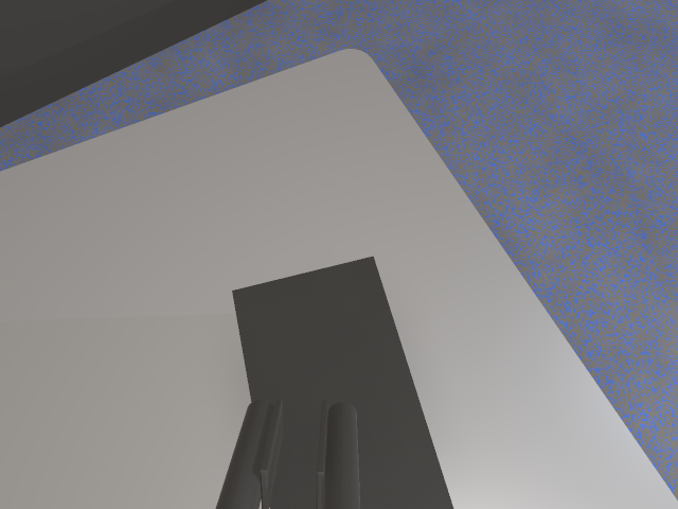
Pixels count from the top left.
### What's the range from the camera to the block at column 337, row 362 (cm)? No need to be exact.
The camera is 15 cm from the block at column 337, row 362.

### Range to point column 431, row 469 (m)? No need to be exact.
It's 0.14 m away.

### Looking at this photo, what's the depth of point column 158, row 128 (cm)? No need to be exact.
Roughly 29 cm.

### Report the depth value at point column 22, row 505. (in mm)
Estimated at 201 mm.

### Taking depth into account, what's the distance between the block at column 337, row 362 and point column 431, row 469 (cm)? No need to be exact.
Best guess: 5 cm.

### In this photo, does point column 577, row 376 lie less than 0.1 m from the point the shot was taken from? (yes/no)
No

